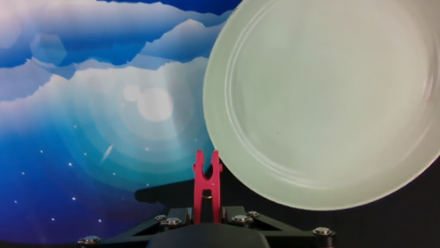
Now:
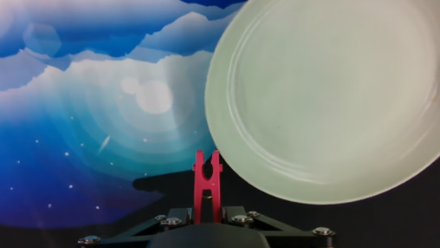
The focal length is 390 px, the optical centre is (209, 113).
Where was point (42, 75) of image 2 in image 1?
[48, 84]
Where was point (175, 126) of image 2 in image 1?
[176, 133]
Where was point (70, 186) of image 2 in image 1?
[73, 199]
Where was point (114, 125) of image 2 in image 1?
[116, 133]
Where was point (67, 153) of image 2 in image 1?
[70, 164]
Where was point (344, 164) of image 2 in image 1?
[345, 169]
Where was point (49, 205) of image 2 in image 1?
[52, 219]
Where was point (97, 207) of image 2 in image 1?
[99, 220]
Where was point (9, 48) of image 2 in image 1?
[16, 58]
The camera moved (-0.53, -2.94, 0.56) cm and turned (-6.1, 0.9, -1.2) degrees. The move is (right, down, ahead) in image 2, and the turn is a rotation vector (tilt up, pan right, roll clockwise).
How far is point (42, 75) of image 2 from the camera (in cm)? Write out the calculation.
In image 1: (48, 84)
Lens distortion: small
With the camera's turn undone = (48, 84) rotated by (6.1, -0.9, 1.2) degrees = (40, 38)
Parallax in y = 38 - 75 = -37 px
Pixels from centre = 38 - 113 = -75 px
Depth = (focal length * move down - pixels from centre * move ahead) / parallax = (390 * (-2.94) - (-75) * 0.56) / (-37) = (-1146.6 - (-42)) / (-37) = -1104.6 / (-37) = 29.9 cm
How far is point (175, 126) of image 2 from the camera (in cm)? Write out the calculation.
In image 1: (176, 133)
Lens distortion: small
With the camera's turn undone = (176, 133) rotated by (6.1, -0.9, 1.2) degrees = (170, 91)
Parallax in y = 91 - 126 = -35 px
Pixels from centre = 91 - 113 = -22 px
Depth = (focal length * move down - pixels from centre * move ahead) / parallax = (390 * (-2.94) - (-22) * 0.56) / (-35) = (-1146.6 - (-12.32)) / (-35) = -1134.28 / (-35) = 32.4 cm
